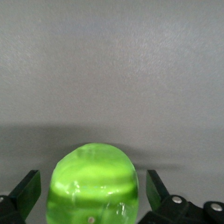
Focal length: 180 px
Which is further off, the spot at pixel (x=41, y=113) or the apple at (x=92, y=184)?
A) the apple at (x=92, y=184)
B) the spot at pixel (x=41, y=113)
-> B
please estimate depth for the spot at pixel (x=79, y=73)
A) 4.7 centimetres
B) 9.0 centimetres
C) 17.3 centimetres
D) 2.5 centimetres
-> C
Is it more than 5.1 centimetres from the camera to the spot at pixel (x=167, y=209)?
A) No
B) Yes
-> B
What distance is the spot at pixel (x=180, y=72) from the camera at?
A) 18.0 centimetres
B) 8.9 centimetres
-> A
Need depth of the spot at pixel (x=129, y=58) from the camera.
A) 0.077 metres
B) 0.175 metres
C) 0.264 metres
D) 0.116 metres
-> B
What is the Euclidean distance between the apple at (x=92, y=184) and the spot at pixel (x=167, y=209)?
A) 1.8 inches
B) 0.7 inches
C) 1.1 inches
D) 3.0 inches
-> A
